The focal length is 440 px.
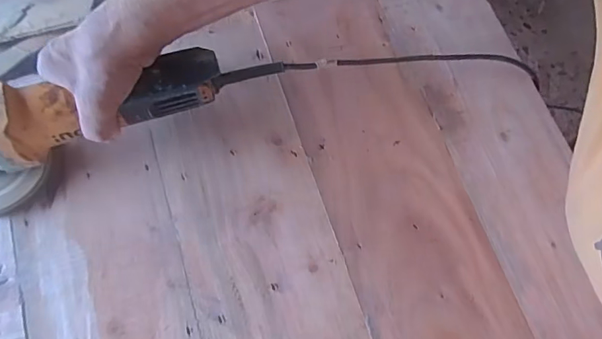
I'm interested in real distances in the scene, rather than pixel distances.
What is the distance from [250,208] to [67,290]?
19.4cm

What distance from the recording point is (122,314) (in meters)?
0.434

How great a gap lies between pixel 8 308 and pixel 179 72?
0.280m

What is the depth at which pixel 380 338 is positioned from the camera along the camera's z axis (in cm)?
41.8

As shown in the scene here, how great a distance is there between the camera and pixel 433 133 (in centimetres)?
50.4

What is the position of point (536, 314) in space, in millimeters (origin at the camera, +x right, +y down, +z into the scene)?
(238, 146, 420)

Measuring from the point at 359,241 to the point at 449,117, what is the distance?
186mm

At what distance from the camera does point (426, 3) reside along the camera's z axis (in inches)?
22.56

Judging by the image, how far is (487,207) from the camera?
0.469 m

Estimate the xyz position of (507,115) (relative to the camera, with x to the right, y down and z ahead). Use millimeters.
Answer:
(240, -62, 505)

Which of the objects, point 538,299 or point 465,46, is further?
point 465,46

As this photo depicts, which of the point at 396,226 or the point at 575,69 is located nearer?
the point at 396,226

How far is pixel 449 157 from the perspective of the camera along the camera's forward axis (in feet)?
1.616

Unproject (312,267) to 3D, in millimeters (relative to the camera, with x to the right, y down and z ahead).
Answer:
(13, 100, 446)

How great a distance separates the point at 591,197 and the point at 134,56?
1.281 ft

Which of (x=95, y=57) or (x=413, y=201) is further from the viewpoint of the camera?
(x=413, y=201)

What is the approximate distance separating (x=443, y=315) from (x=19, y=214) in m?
0.440

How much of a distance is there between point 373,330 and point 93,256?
0.944 ft

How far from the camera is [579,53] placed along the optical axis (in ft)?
4.827

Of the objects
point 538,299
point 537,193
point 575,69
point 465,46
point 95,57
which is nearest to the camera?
point 95,57

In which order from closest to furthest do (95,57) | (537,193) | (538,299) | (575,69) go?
1. (95,57)
2. (538,299)
3. (537,193)
4. (575,69)

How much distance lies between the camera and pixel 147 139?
1.638ft

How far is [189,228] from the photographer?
0.466 m
